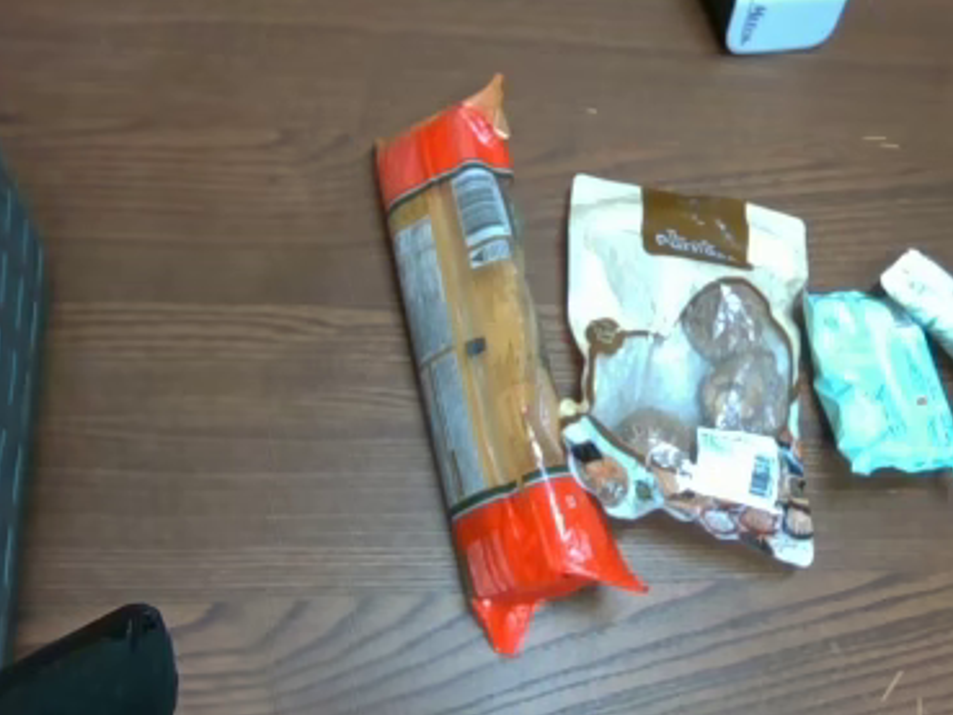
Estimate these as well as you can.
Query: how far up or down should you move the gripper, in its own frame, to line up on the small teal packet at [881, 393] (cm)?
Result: 16.1 cm down
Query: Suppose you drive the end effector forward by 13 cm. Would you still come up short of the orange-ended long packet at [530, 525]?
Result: yes
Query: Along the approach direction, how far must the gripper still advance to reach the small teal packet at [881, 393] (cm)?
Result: about 35.6 cm
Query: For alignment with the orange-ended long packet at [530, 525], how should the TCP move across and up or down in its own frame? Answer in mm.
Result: 32 mm to the left, 170 mm down
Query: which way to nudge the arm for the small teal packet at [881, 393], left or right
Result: right
